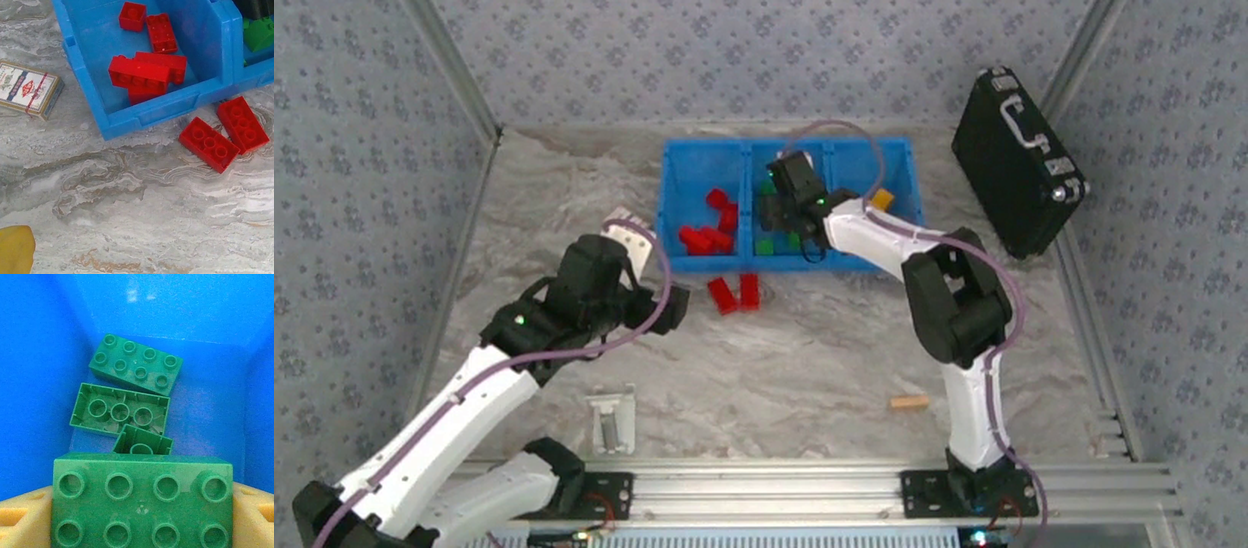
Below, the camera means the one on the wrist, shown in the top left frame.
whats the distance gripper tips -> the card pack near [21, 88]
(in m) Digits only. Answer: 0.305
